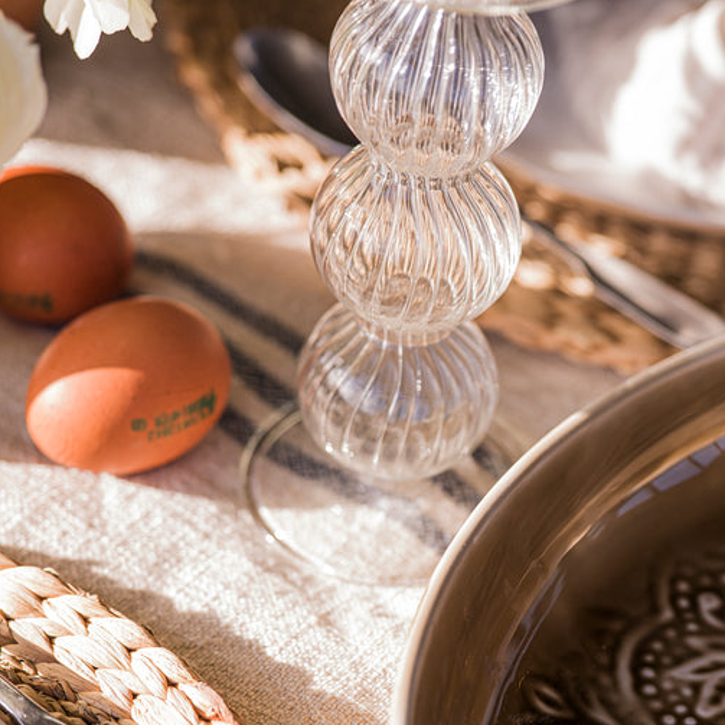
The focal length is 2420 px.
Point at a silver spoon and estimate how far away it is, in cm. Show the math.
Location: (320, 120)
Edges: (234, 48), (715, 335)
Size in the image = √((715 − 234)² + (335 − 48)²) = 560 px
True size ≈ 17.5 cm
Distance from the camera = focal length × true size ÷ size in the image = 2420 × 17.5 ÷ 560 = 75.6 cm
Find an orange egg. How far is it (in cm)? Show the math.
Location: (129, 387)
Edges: (28, 431), (224, 342)
Size in the image = √((224 − 28)² + (431 − 342)²) = 215 px
True size ≈ 6.0 cm
Distance from the camera = focal length × true size ÷ size in the image = 2420 × 6.0 ÷ 215 = 67.5 cm
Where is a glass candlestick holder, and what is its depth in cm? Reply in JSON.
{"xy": [417, 163], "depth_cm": 61.8}
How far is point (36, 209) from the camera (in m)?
0.697
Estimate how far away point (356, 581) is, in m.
0.668
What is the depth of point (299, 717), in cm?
63.5
